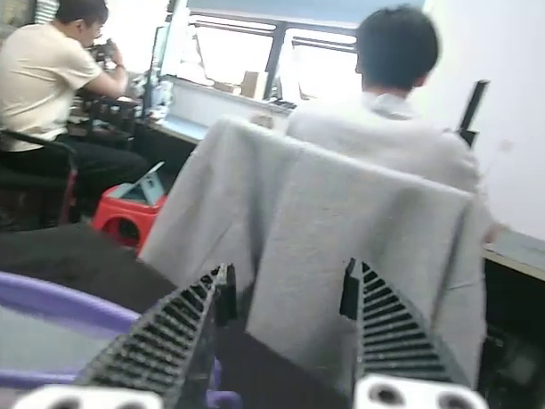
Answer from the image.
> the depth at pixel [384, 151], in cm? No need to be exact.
~69 centimeters
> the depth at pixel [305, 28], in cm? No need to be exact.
~267 centimeters
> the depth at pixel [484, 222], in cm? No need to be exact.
~58 centimeters
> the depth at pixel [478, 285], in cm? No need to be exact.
~58 centimeters
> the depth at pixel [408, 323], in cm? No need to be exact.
~10 centimeters
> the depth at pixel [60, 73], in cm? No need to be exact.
~175 centimeters
